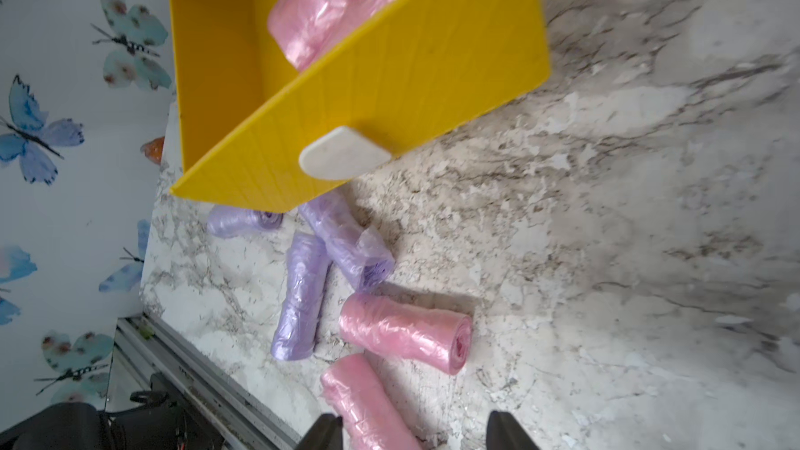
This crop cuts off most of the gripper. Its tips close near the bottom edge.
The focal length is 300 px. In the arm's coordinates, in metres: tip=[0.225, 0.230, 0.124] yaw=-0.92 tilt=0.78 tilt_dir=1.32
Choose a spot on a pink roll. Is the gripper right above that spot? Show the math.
Pink roll: pixel (384, 443)
Where the gripper would land: (502, 366)
Error right in the image ≈ -0.072 m
Error up in the image ≈ -0.050 m
Image right, in the arm's axes = (cos(yaw), sin(yaw)) = (cos(-0.92), sin(-0.92)) = (0.606, -0.796)
Image up, in the arm's axes = (-sin(yaw), cos(yaw)) = (0.796, 0.606)
Move = error right * image right + error up * image up = -0.072 * (0.606, -0.796) + (-0.050) * (0.796, 0.606) = (-0.083, 0.027) m
New position = tip + move = (0.225, 0.230) + (-0.083, 0.027) = (0.142, 0.257) m
Distance to move = sqrt((-0.083)^2 + 0.027^2) = 0.087 m
Lined up (within 0.02 m)? 0.087 >= 0.02, so no
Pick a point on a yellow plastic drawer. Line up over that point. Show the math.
Yellow plastic drawer: pixel (444, 56)
Where the gripper would land: (502, 366)
Error right in the image ≈ 0.013 m (measured in the arm's xy plane; from this camera angle, the point appears left of the landing spot)
Error up in the image ≈ 0.115 m
Image right, in the arm's axes = (cos(yaw), sin(yaw)) = (cos(-0.92), sin(-0.92)) = (0.606, -0.796)
Image up, in the arm's axes = (-sin(yaw), cos(yaw)) = (0.796, 0.606)
Move = error right * image right + error up * image up = 0.013 * (0.606, -0.796) + 0.115 * (0.796, 0.606) = (0.099, 0.059) m
New position = tip + move = (0.225, 0.230) + (0.099, 0.059) = (0.324, 0.289) m
Distance to move = sqrt(0.099^2 + 0.059^2) = 0.115 m
Lined up before moving (within 0.02 m)? 0.115 >= 0.02, so no
